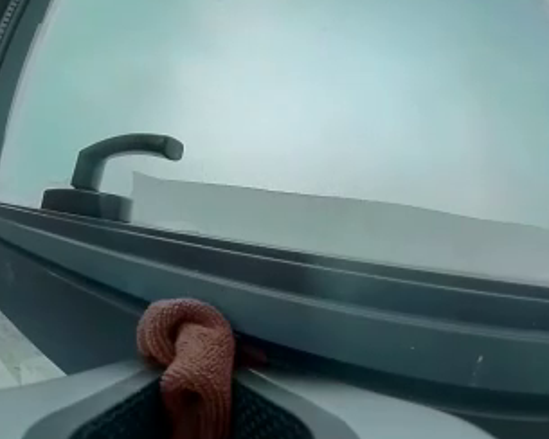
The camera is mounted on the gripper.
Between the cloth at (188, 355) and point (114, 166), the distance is 21 cm.
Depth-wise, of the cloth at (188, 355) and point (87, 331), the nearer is the cloth at (188, 355).
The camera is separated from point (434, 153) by 15 cm.
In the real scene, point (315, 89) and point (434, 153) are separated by 8 cm, point to point.
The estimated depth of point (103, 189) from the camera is 22 cm.
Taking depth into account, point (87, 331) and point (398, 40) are 27 cm apart.
